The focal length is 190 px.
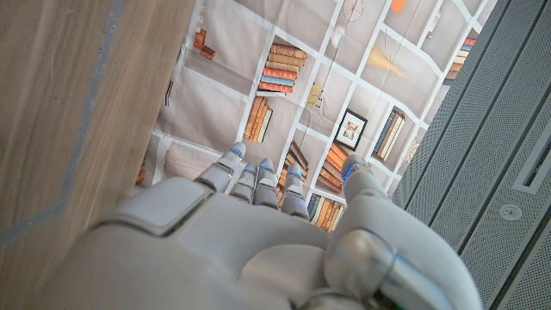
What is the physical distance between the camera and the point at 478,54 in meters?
1.301

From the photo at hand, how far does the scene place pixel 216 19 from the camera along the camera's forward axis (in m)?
0.484

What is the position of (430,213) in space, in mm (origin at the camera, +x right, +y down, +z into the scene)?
(1068, 337, 1284)

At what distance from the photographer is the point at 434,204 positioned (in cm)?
128.8

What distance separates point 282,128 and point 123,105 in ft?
1.281

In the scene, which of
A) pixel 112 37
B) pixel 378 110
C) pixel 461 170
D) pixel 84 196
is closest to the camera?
pixel 112 37

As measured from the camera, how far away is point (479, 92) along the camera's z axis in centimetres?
125.5

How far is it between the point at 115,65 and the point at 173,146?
0.269 metres

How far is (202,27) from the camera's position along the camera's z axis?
48.2 centimetres

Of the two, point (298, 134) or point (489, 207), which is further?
point (489, 207)

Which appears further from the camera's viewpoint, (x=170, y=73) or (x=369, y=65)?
(x=369, y=65)

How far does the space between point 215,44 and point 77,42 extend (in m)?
0.326

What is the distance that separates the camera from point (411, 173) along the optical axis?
147.3cm

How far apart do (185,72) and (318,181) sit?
0.509m

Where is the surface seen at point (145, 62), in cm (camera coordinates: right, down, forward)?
(-23.8, -16.9, 35.9)

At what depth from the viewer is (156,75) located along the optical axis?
412 mm

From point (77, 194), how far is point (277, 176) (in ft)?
1.518

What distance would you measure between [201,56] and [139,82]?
0.610ft

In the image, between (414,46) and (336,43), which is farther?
(414,46)

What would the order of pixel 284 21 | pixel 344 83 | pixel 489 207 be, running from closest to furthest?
pixel 284 21 → pixel 344 83 → pixel 489 207

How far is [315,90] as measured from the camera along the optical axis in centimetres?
58.3

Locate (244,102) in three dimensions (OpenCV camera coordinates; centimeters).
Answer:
(-7.8, -15.1, 54.9)

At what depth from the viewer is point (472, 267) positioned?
1009 mm
